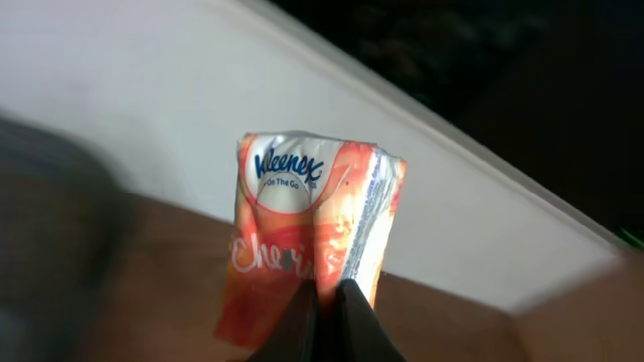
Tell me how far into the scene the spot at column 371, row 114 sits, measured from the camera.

51.3 cm

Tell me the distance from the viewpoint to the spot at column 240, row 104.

47.6 cm

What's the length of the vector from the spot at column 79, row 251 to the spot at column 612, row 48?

117.5 cm

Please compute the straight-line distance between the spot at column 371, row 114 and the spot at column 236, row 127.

21.0 cm

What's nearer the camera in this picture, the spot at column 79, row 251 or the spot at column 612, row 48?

the spot at column 79, row 251

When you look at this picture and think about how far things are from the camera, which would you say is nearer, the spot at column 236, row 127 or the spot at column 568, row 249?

the spot at column 236, row 127

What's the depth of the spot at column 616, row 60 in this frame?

77.8 cm

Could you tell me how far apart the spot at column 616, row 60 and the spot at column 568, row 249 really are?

48.2 cm

